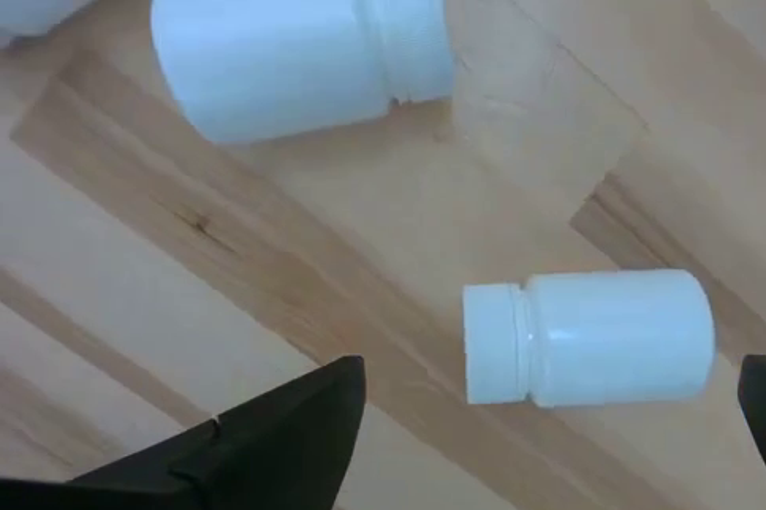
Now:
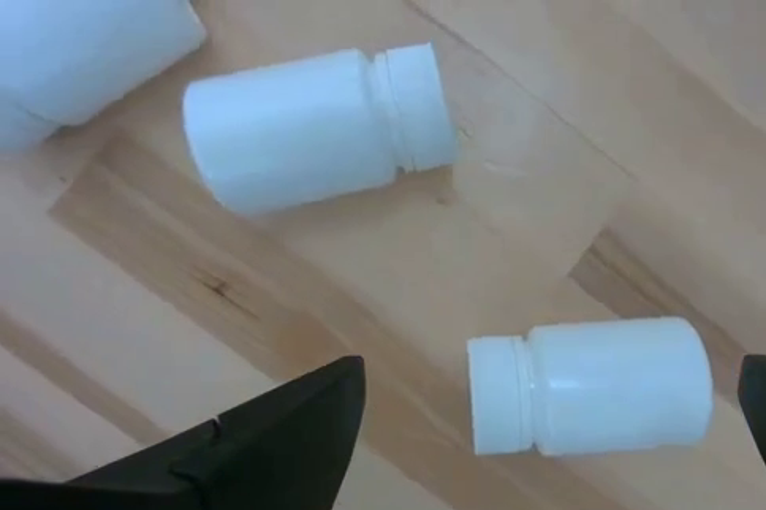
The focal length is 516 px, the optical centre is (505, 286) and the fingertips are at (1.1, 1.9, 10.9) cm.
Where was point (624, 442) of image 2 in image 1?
[621, 396]
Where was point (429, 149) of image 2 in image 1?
[426, 80]
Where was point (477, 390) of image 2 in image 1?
[471, 340]
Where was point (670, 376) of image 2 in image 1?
[671, 332]
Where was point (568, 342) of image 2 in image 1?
[569, 293]
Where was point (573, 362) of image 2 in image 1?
[574, 314]
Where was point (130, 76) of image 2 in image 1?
out of view
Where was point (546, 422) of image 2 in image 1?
[544, 373]
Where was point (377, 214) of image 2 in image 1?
[369, 150]
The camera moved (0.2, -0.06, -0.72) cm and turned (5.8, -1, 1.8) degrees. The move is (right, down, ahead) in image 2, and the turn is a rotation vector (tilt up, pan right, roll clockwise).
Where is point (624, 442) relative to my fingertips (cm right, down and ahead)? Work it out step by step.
In image 1: (621, 396)
Lens distortion: small
Without the rotation = (621, 396) rotated by (-5.8, 1, -1.8) degrees = (638, 449)
Shift in x = 638 - 624 = 14 px
Pixels from centre = 638 - 505 = 133 px
Depth = (focal length * move right - pixels from centre * move ahead) / shift = (516 * 0.2 - 133 * (-0.72)) / 14 = (103.2 - (-95.76)) / 14 = 198.96 / 14 = 14.2 cm
Right of the camera = (x - centre x) * depth / focal length = (624 - 505) * 14.2 / 516 = 3.3 cm
Down from the camera = (y - centre y) * depth / focal length = (442 - 286) * 14.2 / 516 = 4.3 cm
From the fingertips = (right, down, depth) - fingertips = (3.3, 4.3, 14.2) - (1.1, 1.9, 10.9) = (2.2, 2.4, 3.3) cm
Between the fingers? no
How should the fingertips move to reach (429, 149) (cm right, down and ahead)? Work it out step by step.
In image 1: (426, 80)
Lens distortion: small
Without the rotation = (426, 80) rotated by (-5.8, 1, -1.8) degrees = (432, 141)
Shift in y = 141 - 149 = -8 px, too small to triangulate
Depth: about 15.1 cm
Right of the camera = (x - centre x) * depth / focal length = (429 - 505) * 15.1 / 516 = -2.2 cm
Down from the camera = (y - centre y) * depth / focal length = (149 - 286) * 15.1 / 516 = -4.0 cm
From the fingertips = (right, down, depth) - fingertips = (-2.2, -4.0, 15.1) - (1.1, 1.9, 10.9) = (-3.3, -5.9, 4.2) cm
Between the fingers? no
